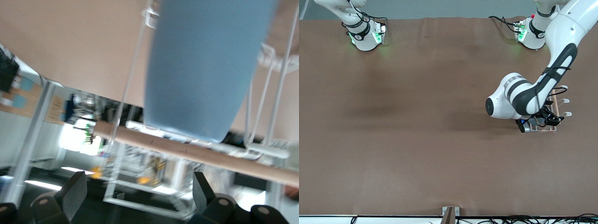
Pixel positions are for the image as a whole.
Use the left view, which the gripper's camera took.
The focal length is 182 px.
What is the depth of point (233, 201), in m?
0.110
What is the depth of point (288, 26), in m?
0.215
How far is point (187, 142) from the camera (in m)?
0.257
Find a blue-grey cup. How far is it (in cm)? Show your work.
Pixel: (205, 70)
Edges: (151, 49), (253, 73)
Size in pixels = √((253 - 151)² + (73 - 49)²) = 105 px
Physical size ≈ 8.8 cm
Distance from the camera = focal length · physical size / size in pixels = 182 · 8.8 / 105 = 15.3 cm
